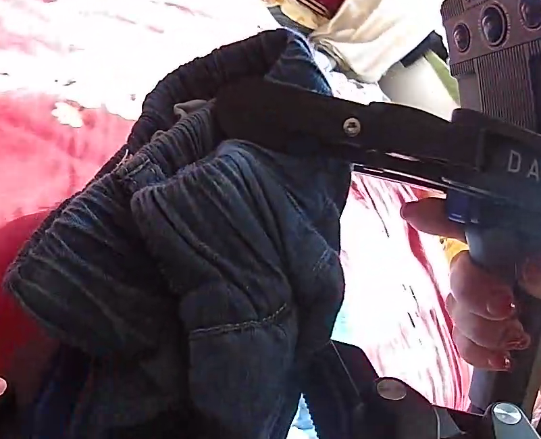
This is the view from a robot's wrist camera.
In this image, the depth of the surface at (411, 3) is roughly 167.4 centimetres.
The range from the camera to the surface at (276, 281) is 8.8 centimetres.
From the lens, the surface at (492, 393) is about 16.7 centimetres away.
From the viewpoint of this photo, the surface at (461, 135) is 9.9 centimetres away.
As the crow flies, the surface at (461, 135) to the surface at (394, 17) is 192.5 centimetres.
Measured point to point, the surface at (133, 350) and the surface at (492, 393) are 16.9 centimetres apart.
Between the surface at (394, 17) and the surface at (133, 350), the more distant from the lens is the surface at (394, 17).
